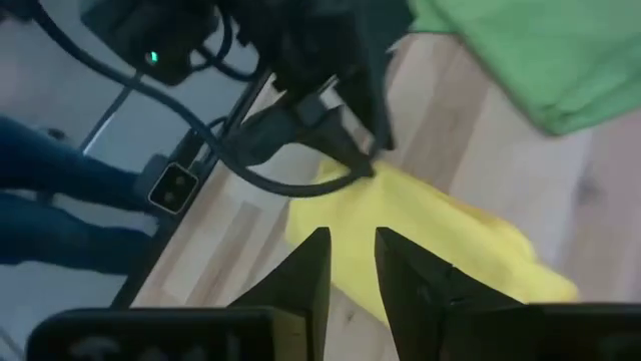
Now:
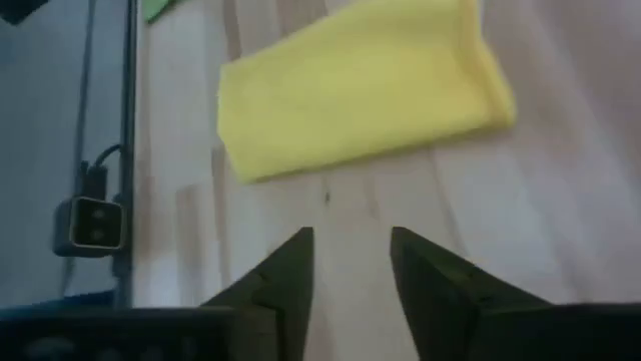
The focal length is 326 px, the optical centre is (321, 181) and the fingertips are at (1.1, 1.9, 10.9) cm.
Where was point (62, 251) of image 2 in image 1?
[137, 198]
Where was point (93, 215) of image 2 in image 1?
[175, 180]
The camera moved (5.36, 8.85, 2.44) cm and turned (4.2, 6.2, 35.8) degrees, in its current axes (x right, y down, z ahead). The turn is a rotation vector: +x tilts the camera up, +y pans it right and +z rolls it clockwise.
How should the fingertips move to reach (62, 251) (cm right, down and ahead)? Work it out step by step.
In image 1: (137, 198)
Lens distortion: small
Without the rotation = (137, 198) rotated by (-4.2, -6.2, -35.8) degrees = (143, 348)
Parallax in y = 348 − 251 = 97 px
Pixels from centre = 348 − 181 = 167 px
Depth = (focal length × move down − pixels from centre × move ahead) ÷ parallax = (326 × 8.85 − 167 × 2.44) ÷ 97 = (2885.1 − 407.48) ÷ 97 = 2477.62 ÷ 97 = 25.5 cm
Right of the camera ≈ -20.5 cm
Down from the camera ≈ 5.5 cm
From the fingertips = (right, down, depth) − fingertips = (-20.5, 5.5, 25.5) − (1.1, 1.9, 10.9) = (-21.6, 3.6, 14.6) cm
Would closing now pinch that exact spot? no
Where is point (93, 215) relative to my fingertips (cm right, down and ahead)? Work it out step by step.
In image 1: (175, 180)
Lens distortion: small
Without the rotation = (175, 180) rotated by (-4.2, -6.2, -35.8) degrees = (167, 306)
Parallax in y = 306 − 215 = 91 px
Pixels from centre = 306 − 181 = 125 px
Depth = (focal length × move down − pixels from centre × move ahead) ÷ parallax = (326 × 8.85 − 125 × 2.44) ÷ 91 = (2885.1 − 305) ÷ 91 = 2580.1 ÷ 91 = 28.4 cm
Right of the camera ≈ -20.1 cm
Down from the camera ≈ 2.9 cm
From the fingertips = (right, down, depth) − fingertips = (-20.1, 2.9, 28.4) − (1.1, 1.9, 10.9) = (-21.2, 1.0, 17.5) cm
Would closing now pinch that exact spot? no
